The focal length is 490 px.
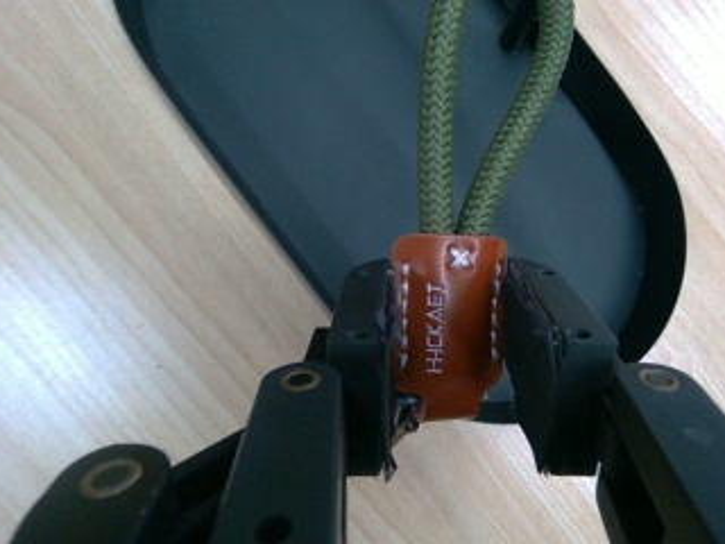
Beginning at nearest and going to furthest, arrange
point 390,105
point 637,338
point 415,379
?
point 415,379 < point 637,338 < point 390,105

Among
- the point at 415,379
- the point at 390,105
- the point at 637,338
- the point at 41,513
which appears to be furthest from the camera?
the point at 390,105

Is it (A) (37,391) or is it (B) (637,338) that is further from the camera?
(A) (37,391)

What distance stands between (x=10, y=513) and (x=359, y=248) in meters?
0.195

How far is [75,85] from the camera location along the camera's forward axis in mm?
236

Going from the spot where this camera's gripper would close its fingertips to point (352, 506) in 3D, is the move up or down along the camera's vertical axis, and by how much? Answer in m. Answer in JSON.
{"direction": "down", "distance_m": 0.102}

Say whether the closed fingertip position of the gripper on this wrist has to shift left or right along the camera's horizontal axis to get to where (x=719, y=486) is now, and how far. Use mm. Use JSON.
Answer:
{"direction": "right", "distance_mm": 17}

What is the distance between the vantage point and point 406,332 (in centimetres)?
8.6

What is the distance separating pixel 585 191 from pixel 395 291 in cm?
17.6

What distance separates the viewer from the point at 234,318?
0.231 m

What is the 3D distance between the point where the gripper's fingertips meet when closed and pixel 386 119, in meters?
0.144

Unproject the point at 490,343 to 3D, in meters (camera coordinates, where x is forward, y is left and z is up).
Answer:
(0.087, -0.023, -0.013)

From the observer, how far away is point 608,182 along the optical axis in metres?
0.226

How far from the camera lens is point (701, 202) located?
22.5cm

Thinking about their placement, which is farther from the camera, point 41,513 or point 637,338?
point 637,338

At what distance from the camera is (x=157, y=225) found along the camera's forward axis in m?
0.233

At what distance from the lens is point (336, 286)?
9.07 inches

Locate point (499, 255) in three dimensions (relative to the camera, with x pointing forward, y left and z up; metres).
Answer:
(0.087, -0.025, 0.003)

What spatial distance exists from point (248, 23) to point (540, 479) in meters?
0.254

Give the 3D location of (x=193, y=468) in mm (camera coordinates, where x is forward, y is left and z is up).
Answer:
(65, 21, -25)

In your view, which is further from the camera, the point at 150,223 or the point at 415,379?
the point at 150,223

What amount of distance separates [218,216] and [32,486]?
14.6cm

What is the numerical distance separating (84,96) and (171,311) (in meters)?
0.106

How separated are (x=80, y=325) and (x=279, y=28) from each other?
0.164 meters

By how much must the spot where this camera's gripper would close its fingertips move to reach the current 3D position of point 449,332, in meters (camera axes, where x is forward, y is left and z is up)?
(-0.027, 0.004, -0.004)

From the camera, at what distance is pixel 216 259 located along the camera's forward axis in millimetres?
232

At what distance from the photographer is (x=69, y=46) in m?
0.236
